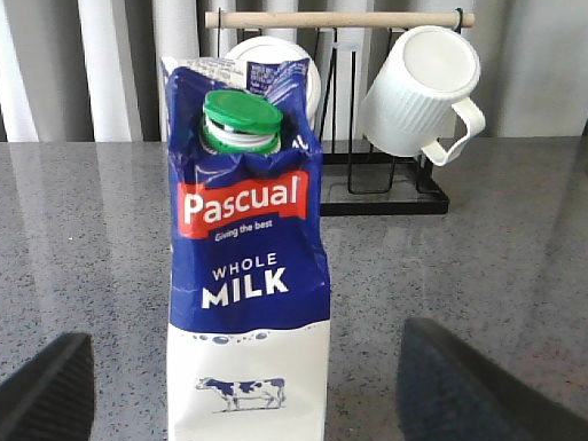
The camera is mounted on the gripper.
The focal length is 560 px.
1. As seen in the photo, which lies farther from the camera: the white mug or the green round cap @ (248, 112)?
white mug
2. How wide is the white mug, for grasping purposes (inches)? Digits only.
3.8
